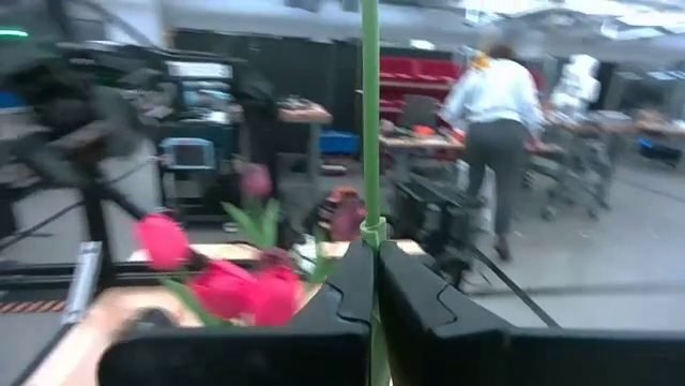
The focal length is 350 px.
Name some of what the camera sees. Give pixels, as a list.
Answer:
- person [495, 122]

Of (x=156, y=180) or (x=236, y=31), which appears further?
(x=236, y=31)

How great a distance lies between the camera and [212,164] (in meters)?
2.668

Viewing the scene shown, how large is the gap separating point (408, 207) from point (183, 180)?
1.805 m

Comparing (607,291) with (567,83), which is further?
(567,83)

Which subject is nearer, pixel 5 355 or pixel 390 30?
pixel 5 355

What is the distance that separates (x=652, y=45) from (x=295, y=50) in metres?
4.544

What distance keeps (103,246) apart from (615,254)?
346.9 centimetres

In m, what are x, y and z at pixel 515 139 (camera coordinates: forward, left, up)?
(2.501, -1.240, 0.396)

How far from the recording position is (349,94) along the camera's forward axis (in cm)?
433.5

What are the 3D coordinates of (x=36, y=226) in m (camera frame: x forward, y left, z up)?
(2.840, 2.551, -0.266)

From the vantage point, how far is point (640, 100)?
441.7 centimetres

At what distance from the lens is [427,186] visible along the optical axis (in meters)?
2.671

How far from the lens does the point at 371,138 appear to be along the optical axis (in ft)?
0.352

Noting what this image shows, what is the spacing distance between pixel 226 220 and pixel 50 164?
2.686 meters

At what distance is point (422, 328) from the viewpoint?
6.3cm

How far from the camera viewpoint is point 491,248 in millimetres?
2838

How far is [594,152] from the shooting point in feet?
12.141
